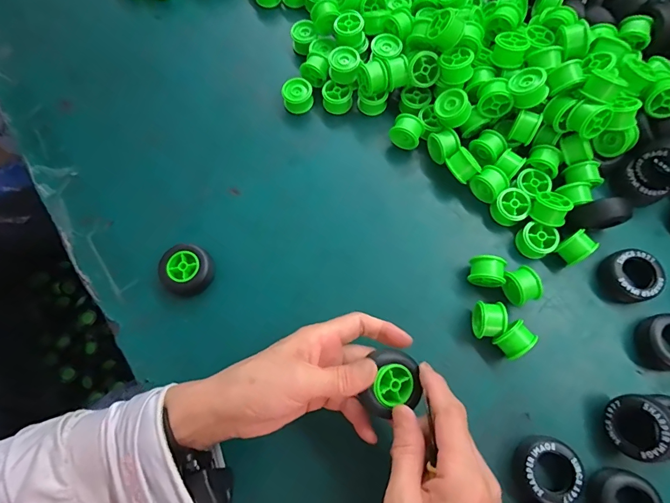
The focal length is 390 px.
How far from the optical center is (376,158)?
440mm

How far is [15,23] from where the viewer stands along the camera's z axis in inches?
20.00

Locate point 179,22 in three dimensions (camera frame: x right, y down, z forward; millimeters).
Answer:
(-201, -296, 501)

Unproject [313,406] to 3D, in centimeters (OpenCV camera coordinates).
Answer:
(-1.8, 12.8, 31.9)

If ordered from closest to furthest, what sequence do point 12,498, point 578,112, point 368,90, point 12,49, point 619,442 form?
point 12,498 < point 619,442 < point 578,112 < point 368,90 < point 12,49

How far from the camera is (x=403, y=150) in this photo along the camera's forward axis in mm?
434

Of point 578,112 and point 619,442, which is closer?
point 619,442

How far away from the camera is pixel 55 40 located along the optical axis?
487 millimetres

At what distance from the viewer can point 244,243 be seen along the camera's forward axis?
0.404 metres

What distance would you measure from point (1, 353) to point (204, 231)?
2.621 ft

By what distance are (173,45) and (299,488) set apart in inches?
19.97

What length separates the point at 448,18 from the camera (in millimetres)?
372

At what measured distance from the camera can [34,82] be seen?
0.470 m

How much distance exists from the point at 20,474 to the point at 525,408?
388 millimetres

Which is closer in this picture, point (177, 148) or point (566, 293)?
point (566, 293)

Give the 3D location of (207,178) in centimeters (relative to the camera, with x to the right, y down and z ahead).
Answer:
(-13.9, -8.0, 42.3)

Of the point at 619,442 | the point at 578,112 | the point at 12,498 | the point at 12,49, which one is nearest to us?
the point at 12,498

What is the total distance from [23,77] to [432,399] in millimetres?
586

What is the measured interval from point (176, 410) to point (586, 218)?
388 mm

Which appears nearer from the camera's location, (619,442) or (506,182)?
(619,442)

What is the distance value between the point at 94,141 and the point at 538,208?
483mm

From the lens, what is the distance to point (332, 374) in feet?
0.902

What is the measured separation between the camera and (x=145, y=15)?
0.500 meters
